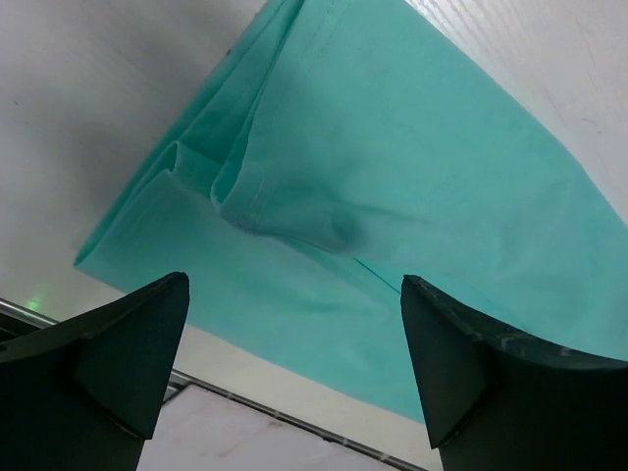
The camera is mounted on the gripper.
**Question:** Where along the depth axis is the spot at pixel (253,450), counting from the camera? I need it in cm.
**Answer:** About 38.0 cm from the camera.

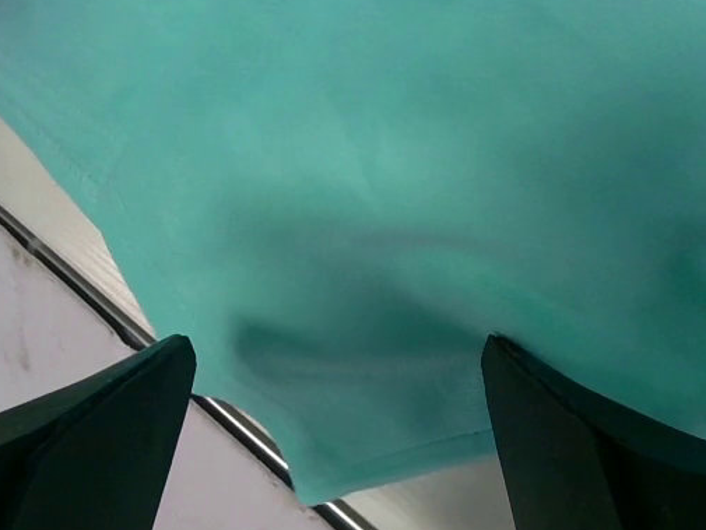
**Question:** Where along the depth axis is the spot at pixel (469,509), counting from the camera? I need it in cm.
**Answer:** About 17.1 cm from the camera.

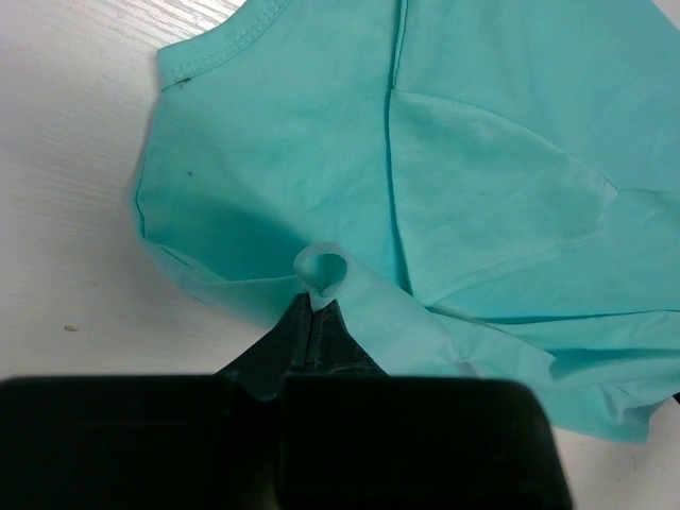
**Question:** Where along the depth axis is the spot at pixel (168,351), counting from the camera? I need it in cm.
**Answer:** About 24.5 cm from the camera.

